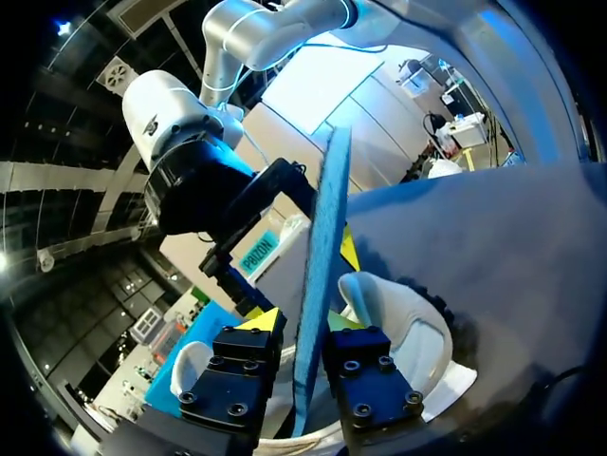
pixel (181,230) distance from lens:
0.13 m.
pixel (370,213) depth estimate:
0.47 m.
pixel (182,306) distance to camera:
5.81 m.
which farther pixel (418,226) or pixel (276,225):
Pixel (276,225).
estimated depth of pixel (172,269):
5.96 m.
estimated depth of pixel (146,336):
2.01 m.
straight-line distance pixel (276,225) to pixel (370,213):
1.66 m.
